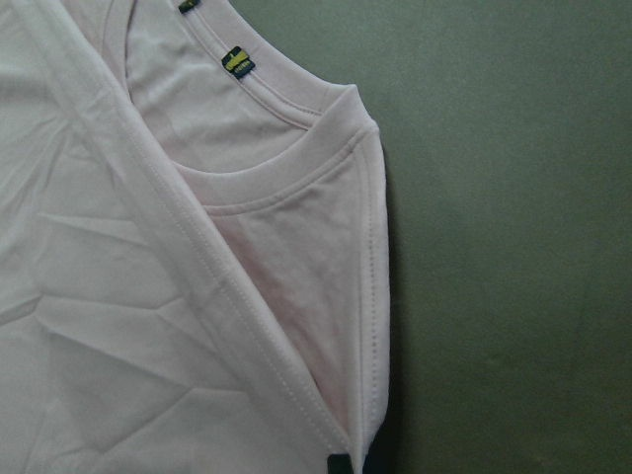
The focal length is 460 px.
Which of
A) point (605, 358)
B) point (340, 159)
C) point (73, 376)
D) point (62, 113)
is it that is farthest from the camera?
point (62, 113)

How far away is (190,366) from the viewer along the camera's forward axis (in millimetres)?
204

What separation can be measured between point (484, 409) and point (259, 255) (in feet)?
0.356

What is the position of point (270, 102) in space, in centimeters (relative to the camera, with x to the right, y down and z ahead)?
(-2.2, -6.3, 21.5)

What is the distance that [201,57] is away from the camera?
23.4 cm

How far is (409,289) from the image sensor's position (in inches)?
7.06

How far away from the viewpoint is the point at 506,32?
0.606 ft

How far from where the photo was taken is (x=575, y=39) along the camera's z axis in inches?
6.91

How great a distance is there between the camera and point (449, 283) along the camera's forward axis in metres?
0.175

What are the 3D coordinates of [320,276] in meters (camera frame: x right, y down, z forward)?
(0.001, 0.017, 0.192)

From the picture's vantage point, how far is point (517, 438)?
158mm

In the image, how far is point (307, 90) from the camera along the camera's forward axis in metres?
0.209

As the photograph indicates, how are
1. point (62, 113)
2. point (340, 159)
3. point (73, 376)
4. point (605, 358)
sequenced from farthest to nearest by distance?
point (62, 113) > point (73, 376) > point (340, 159) > point (605, 358)

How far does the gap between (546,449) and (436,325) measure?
5.4cm

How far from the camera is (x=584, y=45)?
174mm

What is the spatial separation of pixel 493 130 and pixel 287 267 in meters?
0.100

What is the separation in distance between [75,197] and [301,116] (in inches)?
5.24

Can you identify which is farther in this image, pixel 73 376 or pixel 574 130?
pixel 73 376

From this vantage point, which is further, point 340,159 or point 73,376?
point 73,376

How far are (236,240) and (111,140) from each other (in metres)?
0.097

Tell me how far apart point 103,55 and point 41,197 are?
87mm

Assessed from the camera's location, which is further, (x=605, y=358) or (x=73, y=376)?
(x=73, y=376)

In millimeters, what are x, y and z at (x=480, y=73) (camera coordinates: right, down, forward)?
(66, -66, 185)
